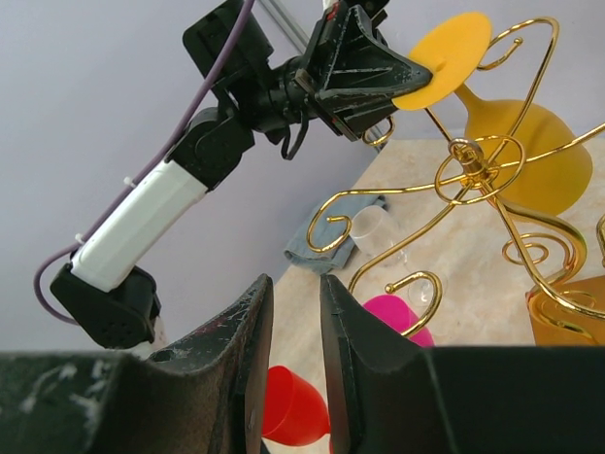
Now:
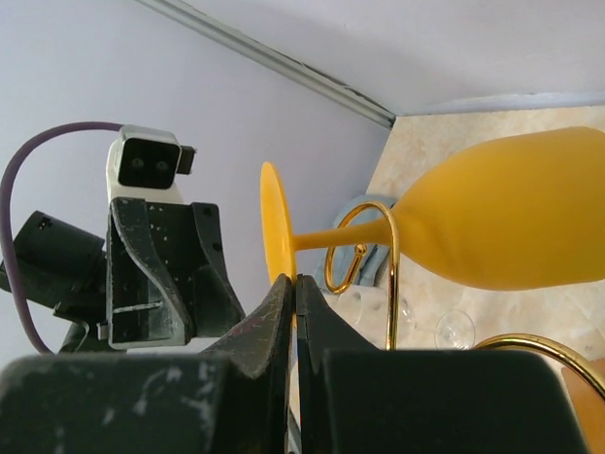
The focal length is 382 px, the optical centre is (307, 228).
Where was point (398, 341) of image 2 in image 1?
hidden
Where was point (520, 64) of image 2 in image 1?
[516, 97]
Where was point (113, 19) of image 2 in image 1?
out of view
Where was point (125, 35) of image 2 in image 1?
out of view
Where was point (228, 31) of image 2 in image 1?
[286, 15]
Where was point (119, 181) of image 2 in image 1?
moved
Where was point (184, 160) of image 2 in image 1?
moved
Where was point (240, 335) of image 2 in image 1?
on the gripper
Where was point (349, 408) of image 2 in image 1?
on the gripper
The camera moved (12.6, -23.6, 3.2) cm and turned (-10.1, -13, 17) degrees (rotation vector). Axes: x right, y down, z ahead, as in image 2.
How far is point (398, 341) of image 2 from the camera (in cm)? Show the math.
Same point in image 1: hidden, so can't triangulate
Depth by eye ≈ 61.9 cm
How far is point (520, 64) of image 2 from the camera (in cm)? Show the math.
Same point in image 1: (516, 97)
Lens distortion: small
With the camera's turn undone = (516, 97) rotated by (10.1, 13, -17) degrees = (601, -103)
Parallax in y = -103 - 64 = -167 px
Pixels from centre = -103 - 228 = -331 px
Depth = (focal length × move down - pixels from centre × move ahead) / parallax = (382 × (-23.6) - (-331) × 3.2) / (-167) = (-9015.2 - (-1059.2)) / (-167) = -7956 / (-167) = 47.6 cm
